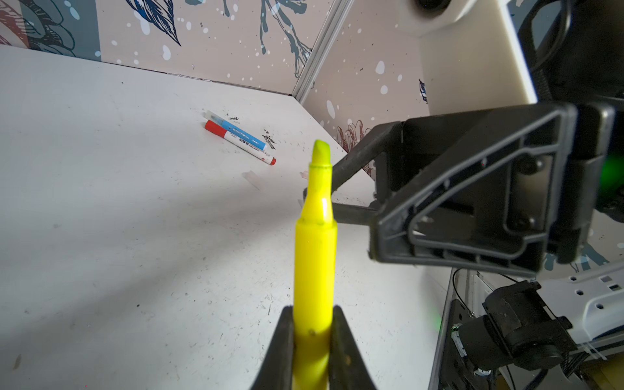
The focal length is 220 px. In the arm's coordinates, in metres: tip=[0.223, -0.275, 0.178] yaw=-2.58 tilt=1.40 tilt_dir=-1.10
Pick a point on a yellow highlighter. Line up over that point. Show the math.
Yellow highlighter: at (317, 226)
Spot straight below the gripper: (308, 317)
Offset right in the image ~ -0.022 m, ignoring height (the point only appears right of the landing spot because of the viewpoint)
Offset up in the image ~ 0.003 m
Image right, in the arm's axes = (cos(yaw), sin(yaw)) = (cos(-2.58), sin(-2.58)) = (-0.846, -0.533)
Image up, in the arm's axes = (-sin(yaw), cos(yaw)) = (0.533, -0.846)
Move = offset right * image right + offset up * image up = -0.022 * (-0.846, -0.533) + 0.003 * (0.533, -0.846) = (0.020, 0.009) m
Goal = tip + move = (0.223, -0.275) + (0.020, 0.009) = (0.243, -0.266) m
Distance to move = sqrt(0.020**2 + 0.009**2) = 0.022 m
Lined up before the move (within 0.02 m)? 0.022 >= 0.02, so no
